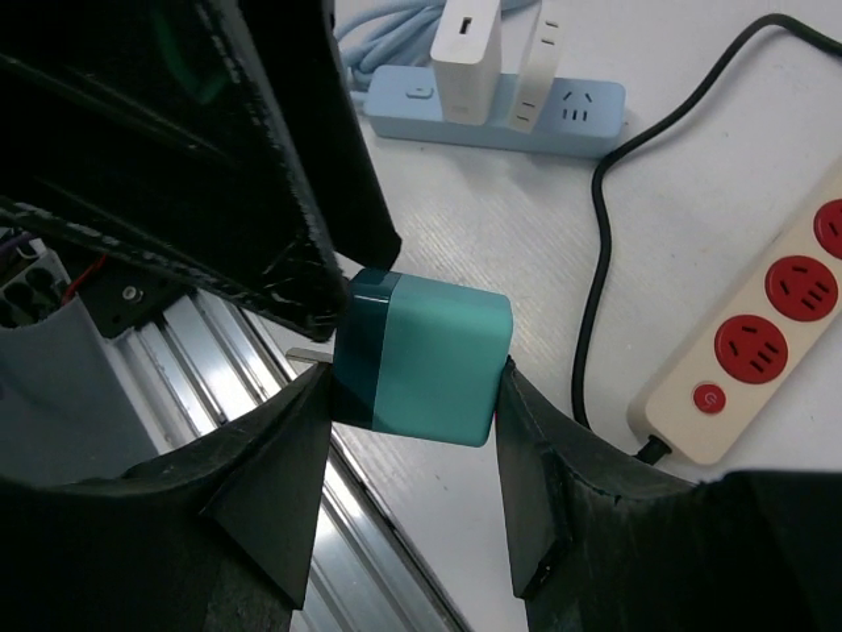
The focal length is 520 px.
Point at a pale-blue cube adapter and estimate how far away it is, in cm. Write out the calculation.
Position in the image: (422, 342)
Edge pixels: (404, 435), (435, 280)
Size in pixels = sqrt((435 - 404)^2 + (435 - 280)^2) = 158 px
True size ≈ 4.2 cm
Distance from the camera = focal length * true size / size in pixels = 520 * 4.2 / 158 = 13.8 cm
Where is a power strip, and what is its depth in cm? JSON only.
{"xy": [580, 124], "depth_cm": 33.0}
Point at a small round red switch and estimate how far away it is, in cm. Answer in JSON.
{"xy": [708, 398], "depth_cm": 26.4}
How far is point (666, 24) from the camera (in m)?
0.374
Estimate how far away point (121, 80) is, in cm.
8.9
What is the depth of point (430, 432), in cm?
13.6
